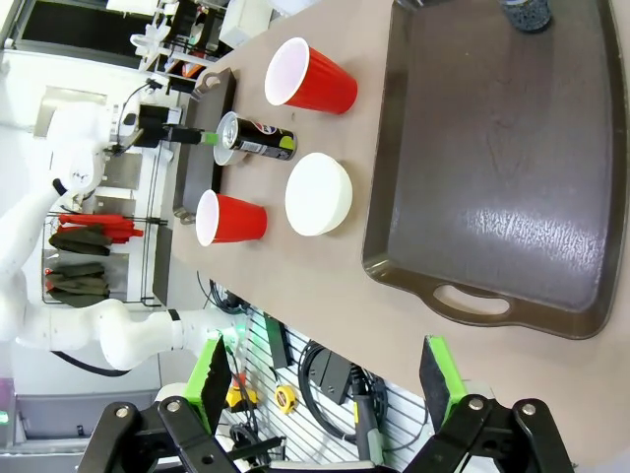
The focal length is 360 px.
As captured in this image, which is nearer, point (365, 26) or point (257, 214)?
point (365, 26)

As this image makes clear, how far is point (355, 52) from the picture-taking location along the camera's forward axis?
19.00 inches

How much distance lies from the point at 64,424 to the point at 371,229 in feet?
16.355

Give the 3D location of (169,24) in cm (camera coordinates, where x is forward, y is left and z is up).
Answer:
(222.9, 115.9, 170.0)

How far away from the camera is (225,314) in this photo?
984 mm

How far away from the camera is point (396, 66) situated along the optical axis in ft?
1.335

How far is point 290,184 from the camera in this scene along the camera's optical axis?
0.512 meters

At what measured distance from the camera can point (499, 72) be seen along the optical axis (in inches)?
12.40

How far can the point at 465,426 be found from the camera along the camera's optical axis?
0.269 feet

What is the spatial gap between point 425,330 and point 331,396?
0.385 metres

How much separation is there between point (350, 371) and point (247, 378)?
1.410 feet

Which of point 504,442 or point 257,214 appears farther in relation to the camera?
point 257,214

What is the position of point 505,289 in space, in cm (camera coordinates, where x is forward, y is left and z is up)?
(31.5, -18.1, -4.4)

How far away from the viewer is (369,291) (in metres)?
0.452

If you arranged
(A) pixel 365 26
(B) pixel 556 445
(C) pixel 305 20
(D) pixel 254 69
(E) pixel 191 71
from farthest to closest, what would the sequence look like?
(E) pixel 191 71, (D) pixel 254 69, (C) pixel 305 20, (A) pixel 365 26, (B) pixel 556 445

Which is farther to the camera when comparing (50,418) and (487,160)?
(50,418)

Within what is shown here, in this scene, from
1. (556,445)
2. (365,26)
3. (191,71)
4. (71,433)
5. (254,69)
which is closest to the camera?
(556,445)

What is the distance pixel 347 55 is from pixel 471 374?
469mm

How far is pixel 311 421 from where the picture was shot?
2.441ft

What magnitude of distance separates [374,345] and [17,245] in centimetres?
68.1

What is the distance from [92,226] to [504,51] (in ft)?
13.690

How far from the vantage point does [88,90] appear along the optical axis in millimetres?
3003

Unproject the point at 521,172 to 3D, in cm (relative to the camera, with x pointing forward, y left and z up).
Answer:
(30.3, -19.4, 6.9)
